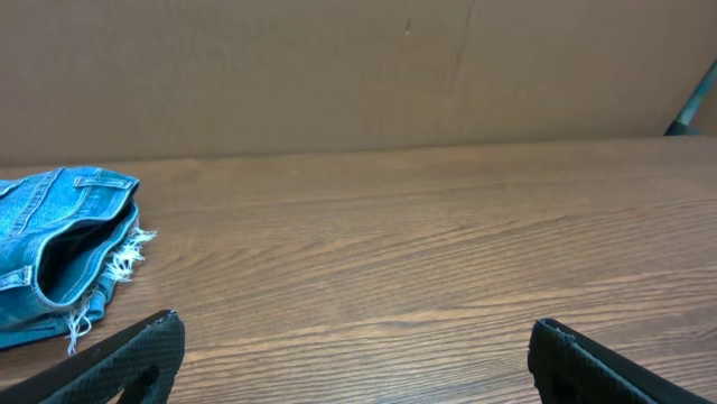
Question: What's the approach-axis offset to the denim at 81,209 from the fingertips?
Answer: 22.4 cm.

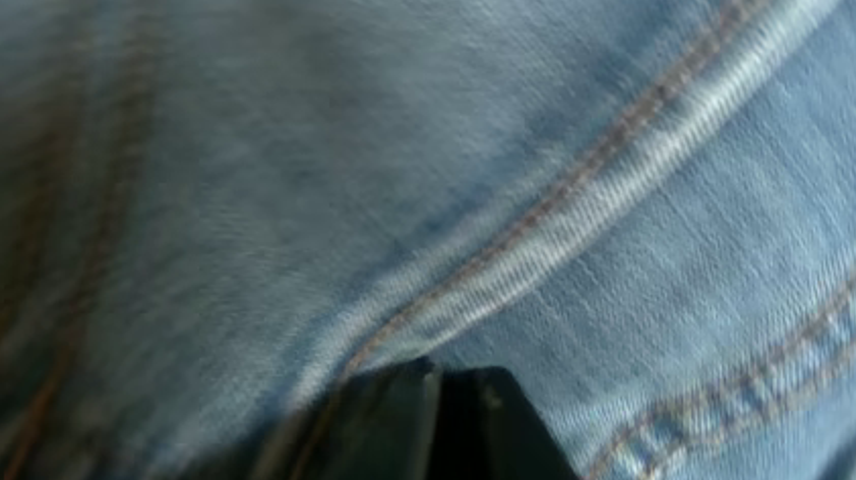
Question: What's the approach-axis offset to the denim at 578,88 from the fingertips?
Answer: 5.6 cm.

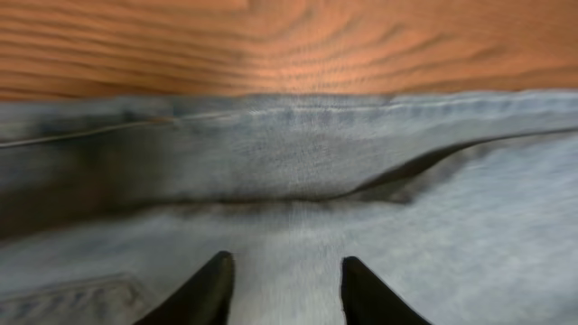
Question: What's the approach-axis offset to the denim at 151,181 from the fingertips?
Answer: 8.0 cm.

